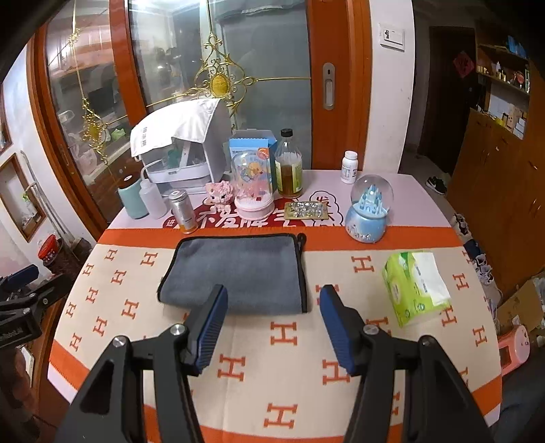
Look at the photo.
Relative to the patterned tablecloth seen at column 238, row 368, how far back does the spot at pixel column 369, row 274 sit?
0.109 metres
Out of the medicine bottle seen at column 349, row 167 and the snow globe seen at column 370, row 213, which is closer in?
the snow globe
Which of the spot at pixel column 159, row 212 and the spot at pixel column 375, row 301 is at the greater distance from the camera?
the spot at pixel column 159, row 212
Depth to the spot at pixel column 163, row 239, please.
0.523 metres
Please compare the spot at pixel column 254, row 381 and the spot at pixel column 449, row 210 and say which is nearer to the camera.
the spot at pixel column 254, row 381
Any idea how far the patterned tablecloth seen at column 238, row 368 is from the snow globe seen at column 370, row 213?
0.401 metres
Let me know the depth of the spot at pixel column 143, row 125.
0.494 metres
